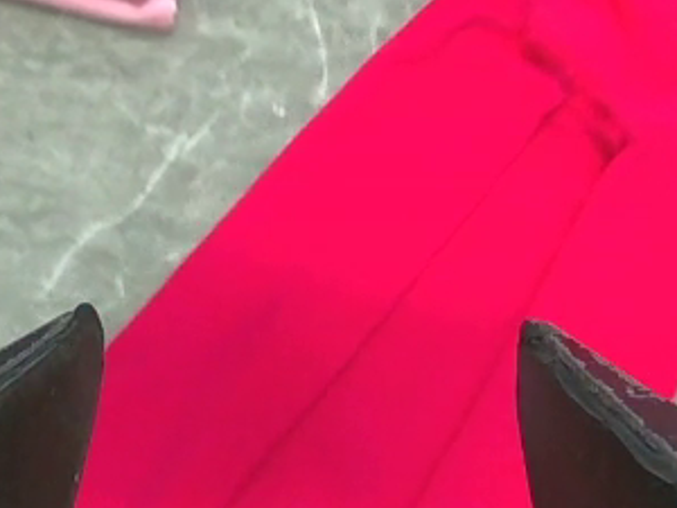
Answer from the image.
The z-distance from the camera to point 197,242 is 0.429 meters.
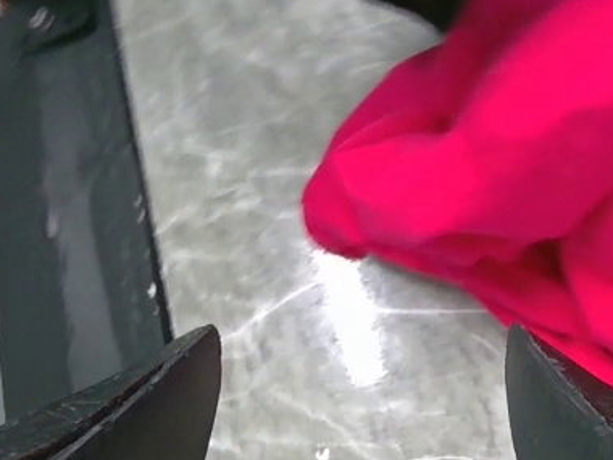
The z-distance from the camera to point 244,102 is 0.424 meters.
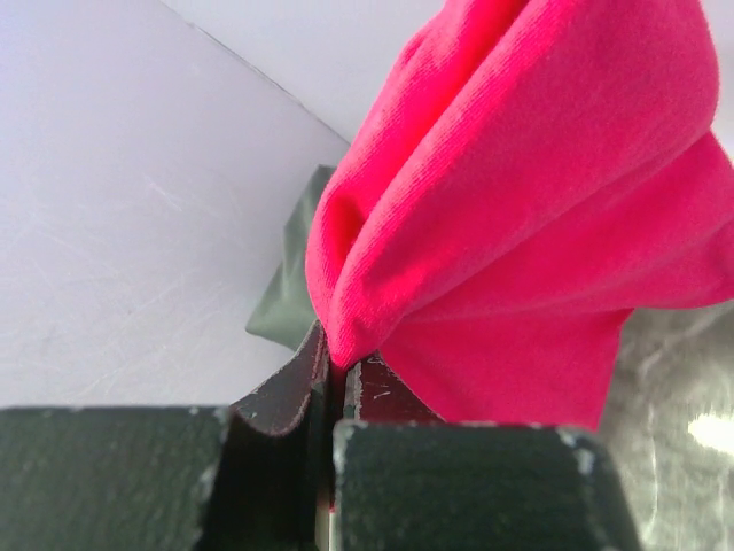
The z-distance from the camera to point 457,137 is 0.098 meters.
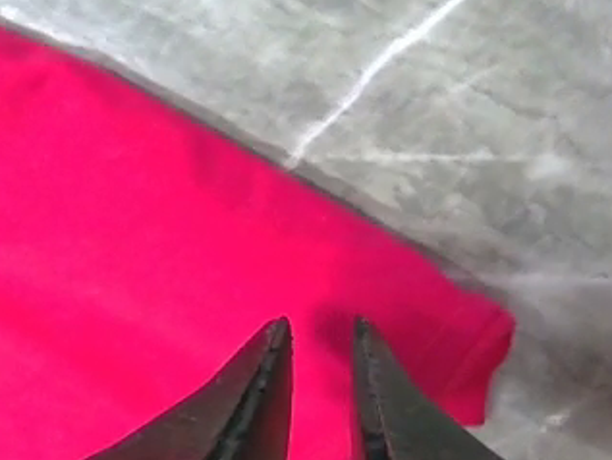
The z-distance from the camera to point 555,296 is 0.177 meters.
